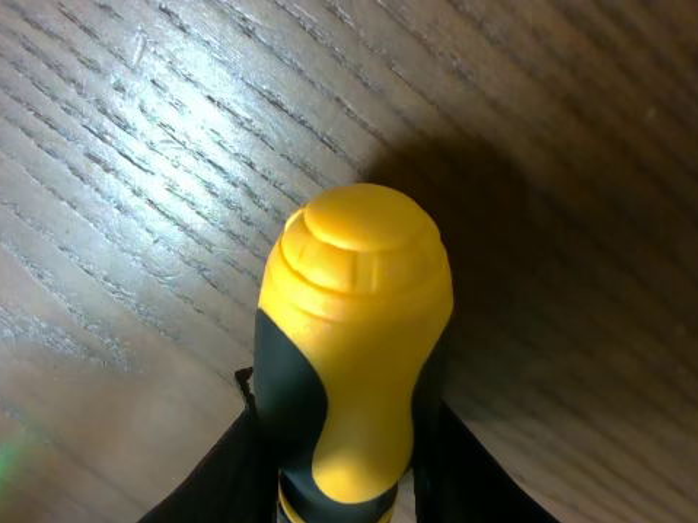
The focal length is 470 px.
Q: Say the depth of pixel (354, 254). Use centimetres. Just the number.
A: 6.2
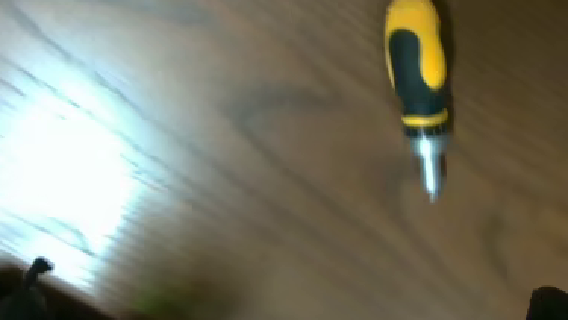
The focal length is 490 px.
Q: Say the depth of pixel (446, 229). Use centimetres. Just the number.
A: 30.7
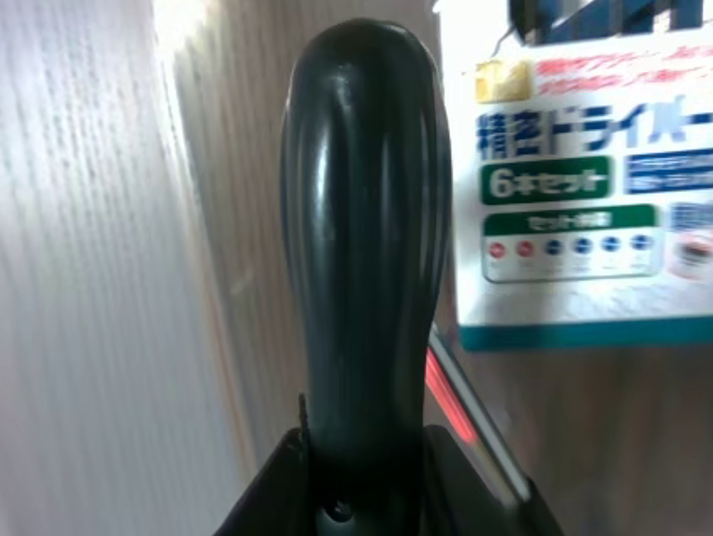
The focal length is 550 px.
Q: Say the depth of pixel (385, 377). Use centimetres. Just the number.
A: 7.6
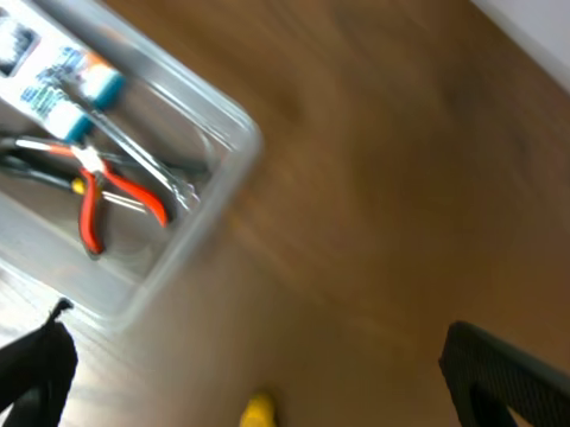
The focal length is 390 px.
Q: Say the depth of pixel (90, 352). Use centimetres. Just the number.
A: 35.5
